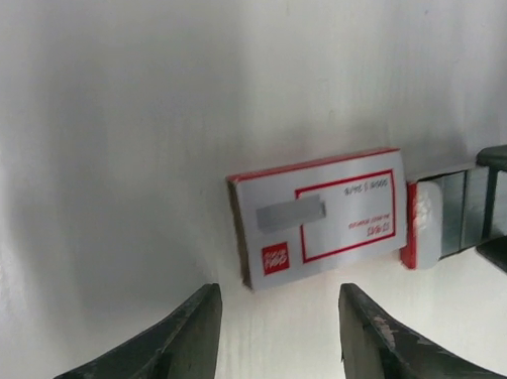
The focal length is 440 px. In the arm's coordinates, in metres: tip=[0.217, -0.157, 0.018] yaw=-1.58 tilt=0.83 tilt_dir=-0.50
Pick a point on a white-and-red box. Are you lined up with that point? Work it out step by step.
White-and-red box: pixel (320, 207)
Going straight down, the gripper lands at: (275, 291)
Gap right in the image ≈ 0.017 m
Gap up in the image ≈ 0.028 m
Image right, in the arm's axes = (cos(yaw), sin(yaw)) = (cos(-1.58), sin(-1.58)) = (-0.009, -1.000)
Image up, in the arm's axes = (-sin(yaw), cos(yaw)) = (1.000, -0.009)
Move = gap right × image right + gap up × image up = 0.017 × (-0.009, -1.000) + 0.028 × (1.000, -0.009) = (0.028, -0.017) m
Goal = tip + move = (0.217, -0.157) + (0.028, -0.017) = (0.245, -0.174) m
Length of the move = √(0.028² + (-0.017)²) = 0.033 m
Lined up (within 0.02 m)? 0.033 ≥ 0.02, so no
